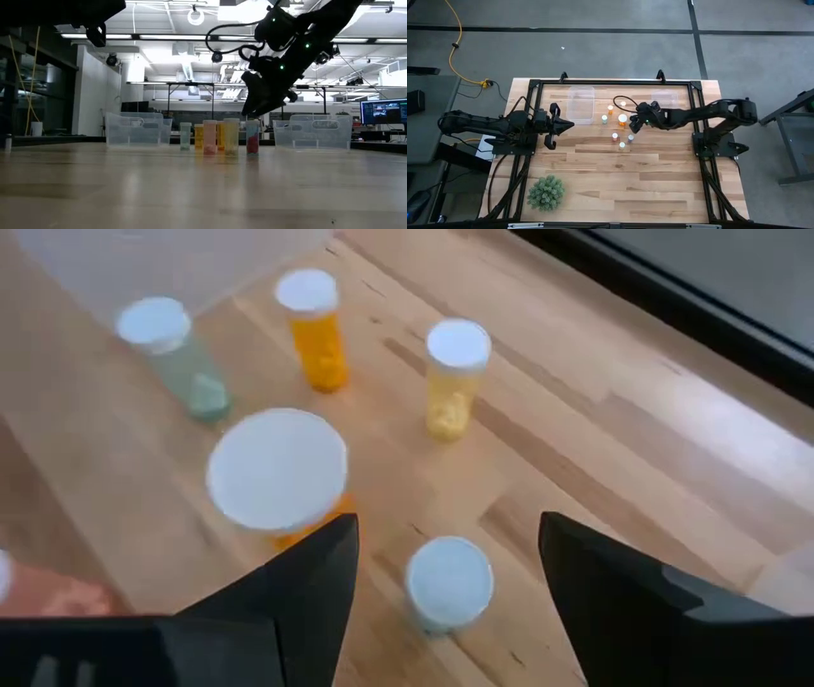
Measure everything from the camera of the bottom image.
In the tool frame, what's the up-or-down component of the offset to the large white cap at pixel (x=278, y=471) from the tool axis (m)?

0.005 up

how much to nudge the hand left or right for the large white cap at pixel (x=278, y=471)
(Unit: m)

0.056 left

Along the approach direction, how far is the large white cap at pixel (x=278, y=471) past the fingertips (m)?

0.026

